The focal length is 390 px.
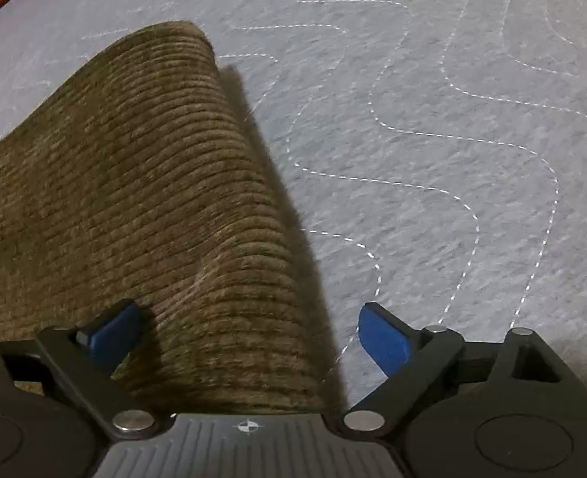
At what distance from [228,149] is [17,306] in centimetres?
16.7

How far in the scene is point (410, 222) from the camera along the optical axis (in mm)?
189

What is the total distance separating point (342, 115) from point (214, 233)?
11.0cm

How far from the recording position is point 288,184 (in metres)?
0.215

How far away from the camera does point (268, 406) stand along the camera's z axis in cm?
11.6

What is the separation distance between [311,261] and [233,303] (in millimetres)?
66

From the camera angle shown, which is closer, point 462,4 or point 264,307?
point 264,307

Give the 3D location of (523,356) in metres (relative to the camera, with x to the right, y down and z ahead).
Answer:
(0.060, 0.031, 0.086)

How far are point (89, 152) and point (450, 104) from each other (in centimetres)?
21.1

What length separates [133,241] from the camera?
7.22 inches

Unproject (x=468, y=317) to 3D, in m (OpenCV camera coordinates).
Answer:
(0.080, 0.036, 0.164)

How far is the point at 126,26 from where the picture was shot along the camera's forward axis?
340mm

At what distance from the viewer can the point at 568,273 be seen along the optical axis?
0.157 metres

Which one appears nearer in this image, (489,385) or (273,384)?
(489,385)

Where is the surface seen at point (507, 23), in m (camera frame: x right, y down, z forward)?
(0.160, -0.151, 0.223)

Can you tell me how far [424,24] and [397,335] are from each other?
23.2cm

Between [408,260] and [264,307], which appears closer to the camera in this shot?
[264,307]

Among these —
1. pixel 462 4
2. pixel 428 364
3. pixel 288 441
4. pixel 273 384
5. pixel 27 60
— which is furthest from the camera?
pixel 27 60

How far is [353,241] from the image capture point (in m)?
0.192

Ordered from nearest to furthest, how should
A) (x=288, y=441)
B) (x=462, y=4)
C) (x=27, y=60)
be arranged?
(x=288, y=441) < (x=462, y=4) < (x=27, y=60)

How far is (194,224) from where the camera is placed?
0.174 m

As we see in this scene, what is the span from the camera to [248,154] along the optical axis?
187 mm
